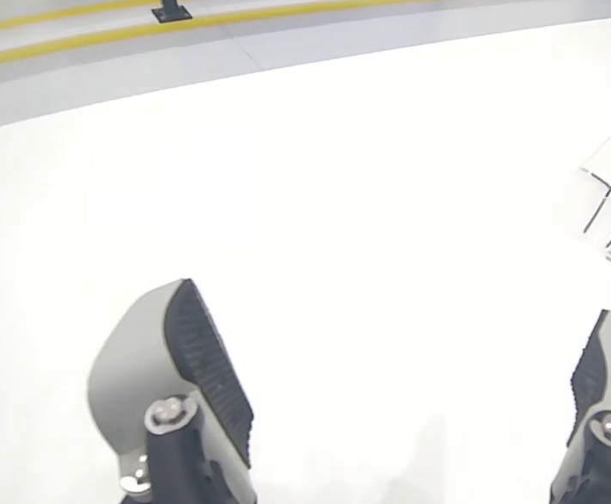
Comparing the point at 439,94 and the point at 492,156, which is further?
the point at 439,94

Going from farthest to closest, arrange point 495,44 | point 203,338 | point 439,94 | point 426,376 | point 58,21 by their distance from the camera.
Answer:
point 58,21 > point 495,44 > point 439,94 > point 426,376 > point 203,338

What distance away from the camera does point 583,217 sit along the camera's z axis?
1.027ft

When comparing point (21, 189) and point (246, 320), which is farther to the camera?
point (21, 189)

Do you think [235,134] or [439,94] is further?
[439,94]

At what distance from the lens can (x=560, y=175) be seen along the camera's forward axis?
348mm

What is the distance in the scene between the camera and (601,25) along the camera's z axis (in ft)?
1.912

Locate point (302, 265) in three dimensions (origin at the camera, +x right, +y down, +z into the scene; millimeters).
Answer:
(-2, 9, 286)

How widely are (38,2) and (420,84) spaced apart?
1.896 m

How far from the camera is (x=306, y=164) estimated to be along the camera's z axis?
0.357 metres

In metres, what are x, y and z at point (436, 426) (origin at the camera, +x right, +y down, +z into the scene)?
(0.070, 0.096, 0.210)

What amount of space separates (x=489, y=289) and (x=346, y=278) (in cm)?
10.0

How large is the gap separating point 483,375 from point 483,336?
0.090 ft

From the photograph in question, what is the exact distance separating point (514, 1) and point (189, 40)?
185.8cm

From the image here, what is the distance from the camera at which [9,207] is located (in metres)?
0.330

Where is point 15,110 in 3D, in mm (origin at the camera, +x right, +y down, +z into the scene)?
(-932, -454, 1546)

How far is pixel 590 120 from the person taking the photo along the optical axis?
0.408 meters

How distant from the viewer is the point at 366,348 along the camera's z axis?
9.60 inches

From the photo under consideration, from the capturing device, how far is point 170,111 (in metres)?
0.409

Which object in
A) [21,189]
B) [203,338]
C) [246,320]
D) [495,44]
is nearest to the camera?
[203,338]

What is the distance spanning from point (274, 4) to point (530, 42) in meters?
1.822

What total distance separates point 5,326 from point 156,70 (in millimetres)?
1663

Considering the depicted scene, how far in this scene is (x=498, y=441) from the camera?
20.3cm
